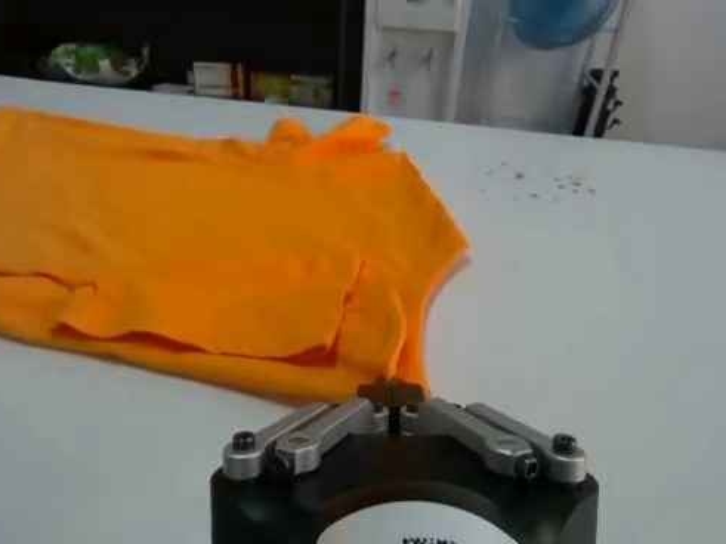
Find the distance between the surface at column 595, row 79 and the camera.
It's 1648 mm away.

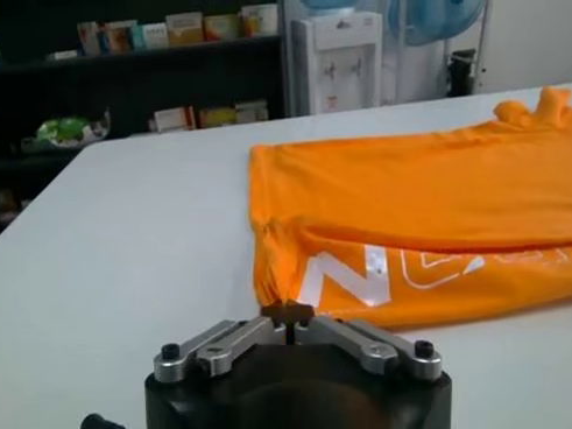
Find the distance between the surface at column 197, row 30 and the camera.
It's 1609 mm away.

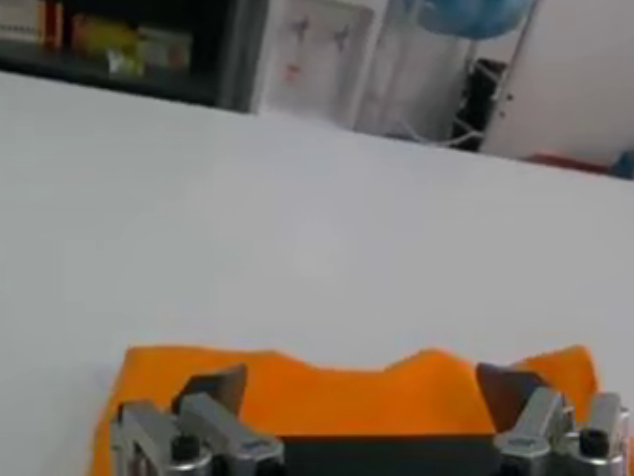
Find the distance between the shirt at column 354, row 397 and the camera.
It's 324 mm away.

